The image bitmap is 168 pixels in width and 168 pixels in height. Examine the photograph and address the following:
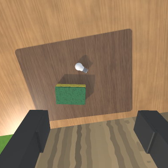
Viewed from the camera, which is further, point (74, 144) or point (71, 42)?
point (74, 144)

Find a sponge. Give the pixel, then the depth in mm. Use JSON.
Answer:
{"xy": [70, 94], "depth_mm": 365}

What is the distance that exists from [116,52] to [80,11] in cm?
15.1

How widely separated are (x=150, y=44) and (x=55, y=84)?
1.029ft

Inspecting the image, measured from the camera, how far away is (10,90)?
0.39m

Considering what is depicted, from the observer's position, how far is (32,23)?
1.033 feet

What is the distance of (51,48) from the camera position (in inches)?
13.35

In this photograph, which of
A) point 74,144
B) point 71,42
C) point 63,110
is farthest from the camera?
point 74,144

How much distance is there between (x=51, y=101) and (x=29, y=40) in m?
0.21

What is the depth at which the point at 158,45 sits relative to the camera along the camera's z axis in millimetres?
342

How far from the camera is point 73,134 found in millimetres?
790

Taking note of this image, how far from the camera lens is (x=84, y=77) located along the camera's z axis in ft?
1.23

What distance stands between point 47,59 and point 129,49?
250 millimetres

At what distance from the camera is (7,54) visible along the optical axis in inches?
13.60

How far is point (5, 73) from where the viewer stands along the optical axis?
14.46 inches

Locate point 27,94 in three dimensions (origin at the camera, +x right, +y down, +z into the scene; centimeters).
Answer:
(-20.0, 3.8, 39.8)

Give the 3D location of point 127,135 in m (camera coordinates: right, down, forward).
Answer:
(0.264, 0.311, 0.706)

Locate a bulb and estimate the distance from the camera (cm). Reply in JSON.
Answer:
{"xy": [80, 68], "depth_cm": 34.1}
